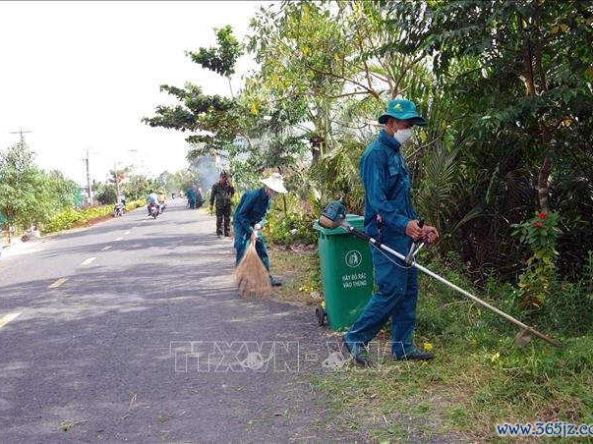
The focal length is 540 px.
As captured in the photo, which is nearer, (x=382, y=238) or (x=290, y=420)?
(x=290, y=420)

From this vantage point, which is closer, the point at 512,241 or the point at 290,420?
the point at 290,420

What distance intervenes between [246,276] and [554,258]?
12.7ft

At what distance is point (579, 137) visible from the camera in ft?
16.5

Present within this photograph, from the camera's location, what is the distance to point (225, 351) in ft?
16.8

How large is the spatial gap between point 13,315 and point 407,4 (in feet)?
20.9

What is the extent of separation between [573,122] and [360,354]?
2853 mm

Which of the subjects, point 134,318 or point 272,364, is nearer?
point 272,364

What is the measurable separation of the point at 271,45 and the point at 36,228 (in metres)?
22.3

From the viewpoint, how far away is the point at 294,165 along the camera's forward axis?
1327 centimetres

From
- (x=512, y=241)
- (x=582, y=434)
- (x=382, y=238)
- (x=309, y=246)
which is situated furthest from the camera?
(x=309, y=246)

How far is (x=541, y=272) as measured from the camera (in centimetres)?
468

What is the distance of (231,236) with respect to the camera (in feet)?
52.5

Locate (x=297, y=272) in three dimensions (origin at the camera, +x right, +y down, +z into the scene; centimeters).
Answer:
(2, 83, 884)

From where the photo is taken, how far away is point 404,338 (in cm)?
439

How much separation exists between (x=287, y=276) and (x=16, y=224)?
19.1 m

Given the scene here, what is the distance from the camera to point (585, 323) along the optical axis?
15.0 ft

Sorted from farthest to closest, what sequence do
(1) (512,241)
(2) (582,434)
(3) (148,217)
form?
(3) (148,217), (1) (512,241), (2) (582,434)

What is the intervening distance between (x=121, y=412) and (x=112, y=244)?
13.4 meters

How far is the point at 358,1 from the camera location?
7933mm

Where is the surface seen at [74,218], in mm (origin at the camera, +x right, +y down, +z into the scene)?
(-13236, -204, 31887)

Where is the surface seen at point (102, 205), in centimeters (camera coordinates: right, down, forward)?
(-2120, -177, 5861)

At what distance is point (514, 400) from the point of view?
134 inches
